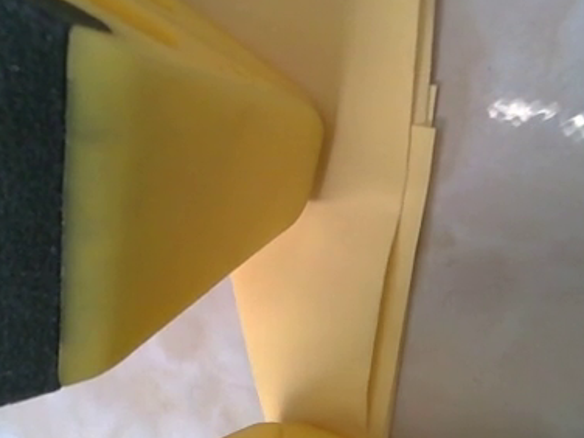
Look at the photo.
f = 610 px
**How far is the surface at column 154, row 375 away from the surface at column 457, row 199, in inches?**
about 2.6 inches

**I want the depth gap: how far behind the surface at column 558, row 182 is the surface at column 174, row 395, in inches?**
about 1.6 inches

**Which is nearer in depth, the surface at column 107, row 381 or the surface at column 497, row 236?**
the surface at column 497, row 236

